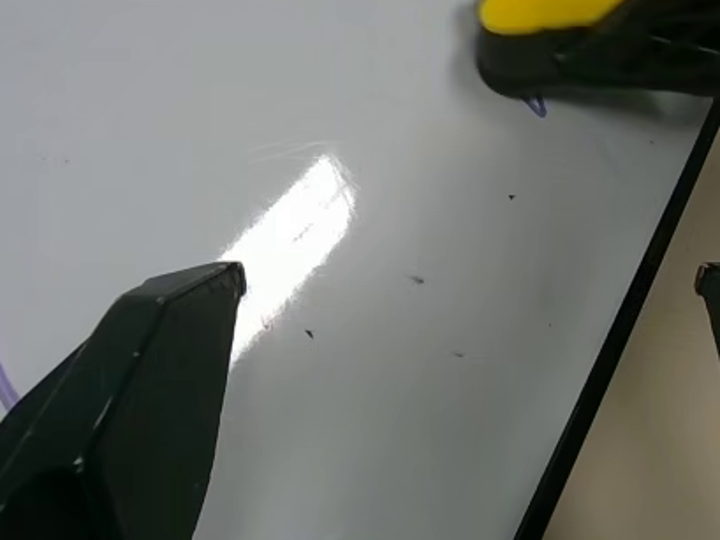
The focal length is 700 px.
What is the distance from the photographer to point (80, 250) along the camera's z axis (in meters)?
0.121

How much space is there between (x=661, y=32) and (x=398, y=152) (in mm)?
64

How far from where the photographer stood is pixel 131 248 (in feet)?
0.407

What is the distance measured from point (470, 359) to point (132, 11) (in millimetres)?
98

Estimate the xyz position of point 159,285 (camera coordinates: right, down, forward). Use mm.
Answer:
(-25, 2, 89)

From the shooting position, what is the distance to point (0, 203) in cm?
12.0

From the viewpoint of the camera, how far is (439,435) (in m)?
0.129

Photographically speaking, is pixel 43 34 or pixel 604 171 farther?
pixel 604 171

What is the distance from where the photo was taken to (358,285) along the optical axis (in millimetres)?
136

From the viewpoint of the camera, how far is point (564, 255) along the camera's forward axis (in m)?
0.155

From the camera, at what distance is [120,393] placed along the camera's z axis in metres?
0.068

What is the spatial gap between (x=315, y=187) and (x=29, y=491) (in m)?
0.090

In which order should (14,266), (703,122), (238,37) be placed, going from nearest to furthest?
1. (14,266)
2. (238,37)
3. (703,122)

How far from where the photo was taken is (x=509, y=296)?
0.146 m

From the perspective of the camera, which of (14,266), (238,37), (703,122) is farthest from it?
(703,122)

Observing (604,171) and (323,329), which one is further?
(604,171)

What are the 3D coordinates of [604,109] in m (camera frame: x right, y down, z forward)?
(0.065, -0.043, 0.180)

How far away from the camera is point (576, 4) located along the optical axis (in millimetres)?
155

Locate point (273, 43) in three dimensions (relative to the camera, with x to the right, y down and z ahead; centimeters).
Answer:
(-1.9, -5.0, 15.2)

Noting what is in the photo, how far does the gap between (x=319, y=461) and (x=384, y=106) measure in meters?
0.079

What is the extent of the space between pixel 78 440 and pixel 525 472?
9.0 centimetres

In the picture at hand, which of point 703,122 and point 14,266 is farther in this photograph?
point 703,122
